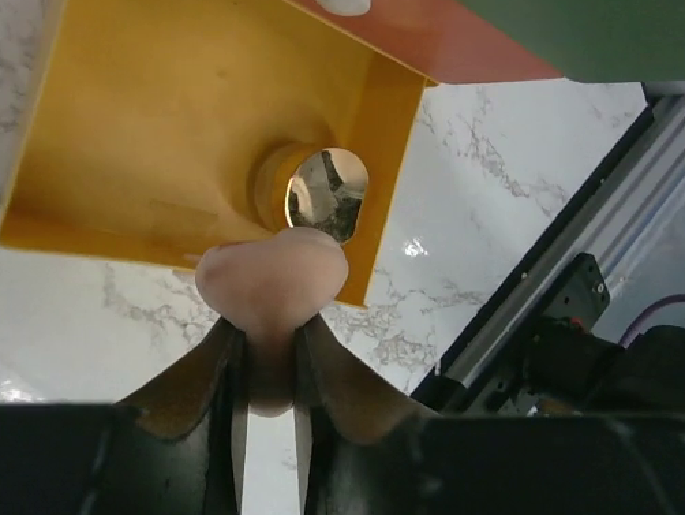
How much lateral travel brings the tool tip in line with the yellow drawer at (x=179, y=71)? Left by 1.9 inches.
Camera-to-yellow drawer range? Approximately 11.0 inches.
